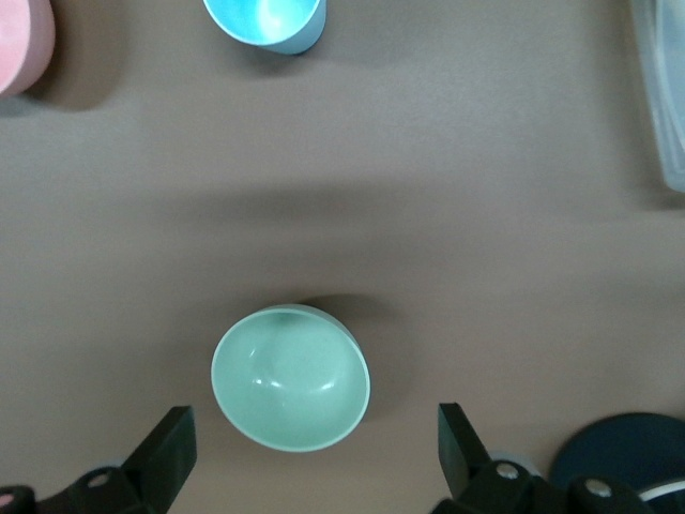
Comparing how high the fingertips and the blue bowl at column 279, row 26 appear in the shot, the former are lower.
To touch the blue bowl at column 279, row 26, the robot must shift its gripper 3.8 cm to the left, 21.9 cm up and 17.9 cm forward.
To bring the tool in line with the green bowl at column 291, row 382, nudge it left.
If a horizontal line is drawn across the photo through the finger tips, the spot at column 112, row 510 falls below it.
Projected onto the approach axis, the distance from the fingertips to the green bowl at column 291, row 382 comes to 22.1 cm.
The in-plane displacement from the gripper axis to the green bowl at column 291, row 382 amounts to 3.8 cm to the left and 8.4 cm down.
